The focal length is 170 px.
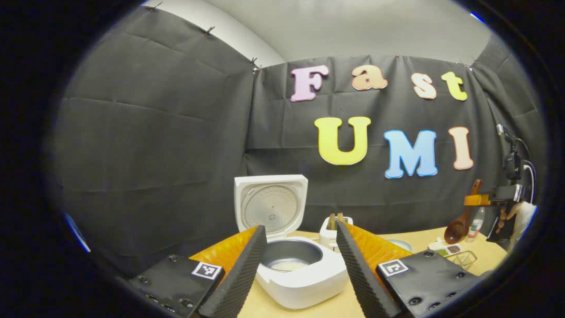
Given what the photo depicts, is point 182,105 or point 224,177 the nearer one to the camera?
point 182,105

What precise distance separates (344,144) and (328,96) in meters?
0.408

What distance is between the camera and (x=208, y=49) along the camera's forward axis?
0.846 m

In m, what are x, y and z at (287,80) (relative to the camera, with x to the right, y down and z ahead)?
(0.025, -0.724, 1.204)

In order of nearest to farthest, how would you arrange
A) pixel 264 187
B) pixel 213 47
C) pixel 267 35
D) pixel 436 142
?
pixel 264 187
pixel 436 142
pixel 213 47
pixel 267 35

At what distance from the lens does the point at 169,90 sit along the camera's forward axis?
0.667 metres

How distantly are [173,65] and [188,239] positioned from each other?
1.135 metres

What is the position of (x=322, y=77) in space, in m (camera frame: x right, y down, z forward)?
(0.289, -0.695, 1.070)

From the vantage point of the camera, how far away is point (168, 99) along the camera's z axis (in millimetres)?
676

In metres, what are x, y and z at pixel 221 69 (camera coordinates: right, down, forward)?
(-0.476, -0.740, 1.007)

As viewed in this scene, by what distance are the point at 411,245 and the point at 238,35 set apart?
3.613m

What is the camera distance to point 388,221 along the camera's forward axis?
0.773 metres

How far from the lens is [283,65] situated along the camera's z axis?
126.0cm

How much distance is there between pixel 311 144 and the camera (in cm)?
103.9

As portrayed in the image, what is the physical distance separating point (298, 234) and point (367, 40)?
131.50 inches

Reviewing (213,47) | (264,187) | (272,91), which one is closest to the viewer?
(264,187)

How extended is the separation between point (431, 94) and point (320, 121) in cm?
85.1

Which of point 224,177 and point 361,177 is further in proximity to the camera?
point 224,177

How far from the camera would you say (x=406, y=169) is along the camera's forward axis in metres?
0.762

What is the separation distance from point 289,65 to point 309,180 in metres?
1.107

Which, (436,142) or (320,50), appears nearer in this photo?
(436,142)

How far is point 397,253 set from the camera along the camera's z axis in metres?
0.075

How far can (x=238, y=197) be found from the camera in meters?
0.472
